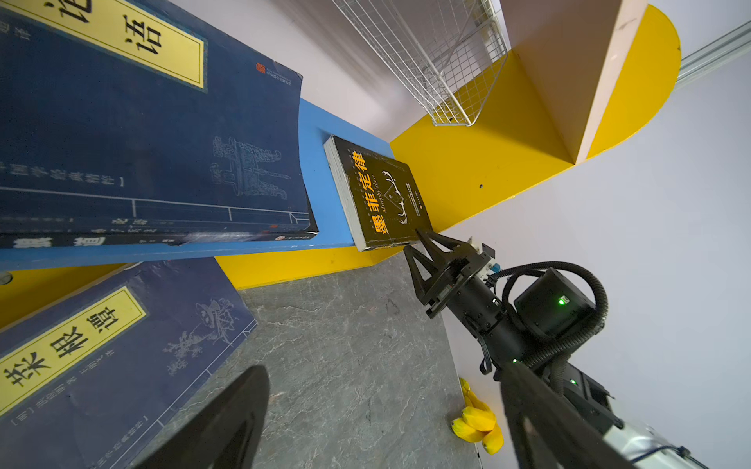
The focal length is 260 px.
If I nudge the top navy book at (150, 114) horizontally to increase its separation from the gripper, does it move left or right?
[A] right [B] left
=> [B]
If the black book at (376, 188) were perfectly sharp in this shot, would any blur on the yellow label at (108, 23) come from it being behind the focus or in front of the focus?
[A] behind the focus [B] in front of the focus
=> [B]
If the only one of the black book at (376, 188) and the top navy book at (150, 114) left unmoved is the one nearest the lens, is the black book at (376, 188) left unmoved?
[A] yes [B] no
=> [B]
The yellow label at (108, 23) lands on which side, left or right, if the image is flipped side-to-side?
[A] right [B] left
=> [A]
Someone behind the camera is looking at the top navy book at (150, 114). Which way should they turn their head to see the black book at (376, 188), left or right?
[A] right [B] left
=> [A]
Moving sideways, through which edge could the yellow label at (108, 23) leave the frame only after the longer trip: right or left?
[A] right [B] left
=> [A]
